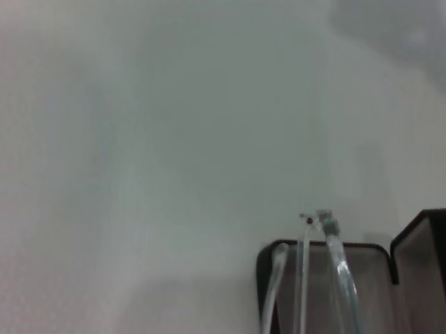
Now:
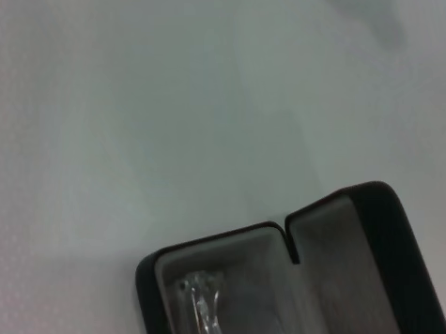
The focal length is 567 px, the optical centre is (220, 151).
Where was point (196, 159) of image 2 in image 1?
[240, 202]
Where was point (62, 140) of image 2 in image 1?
[122, 196]
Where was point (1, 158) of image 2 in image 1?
[73, 216]
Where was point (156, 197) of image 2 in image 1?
[205, 239]
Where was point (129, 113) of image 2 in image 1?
[178, 167]
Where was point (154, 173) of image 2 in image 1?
[203, 217]
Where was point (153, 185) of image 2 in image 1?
[202, 228]
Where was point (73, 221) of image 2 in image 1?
[135, 266]
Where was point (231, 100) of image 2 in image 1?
[270, 145]
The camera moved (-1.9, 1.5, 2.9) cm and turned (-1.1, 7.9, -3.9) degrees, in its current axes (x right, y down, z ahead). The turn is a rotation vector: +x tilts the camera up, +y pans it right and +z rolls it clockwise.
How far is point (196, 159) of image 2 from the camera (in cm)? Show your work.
In image 1: (240, 202)
Lens distortion: small
Without the rotation = (240, 202) rotated by (1.1, -7.9, 3.9) degrees = (159, 190)
Disparity in x = 159 − 196 = -37 px
Pixels from centre = 159 − 220 = -61 px
Depth = (focal length × move right − pixels from centre × move ahead) ÷ disparity = (567 × (-1.9) − (-61) × 2.9) ÷ (-37) = (-1077.3 − (-176.9)) ÷ (-37) = -900.4 ÷ (-37) = 24.3 cm
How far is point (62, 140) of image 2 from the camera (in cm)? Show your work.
In image 1: (122, 196)
Lens distortion: small
Without the rotation = (122, 196) rotated by (1.1, -7.9, 3.9) degrees = (37, 177)
Disparity in y = 177 − 140 = 37 px
Pixels from centre = 177 − 151 = 26 px
Depth = (focal length × move down − pixels from centre × move ahead) ÷ disparity = (567 × 1.5 − 26 × 2.9) ÷ 37 = (850.5 − 75.4) ÷ 37 = 775.1 ÷ 37 = 20.9 cm
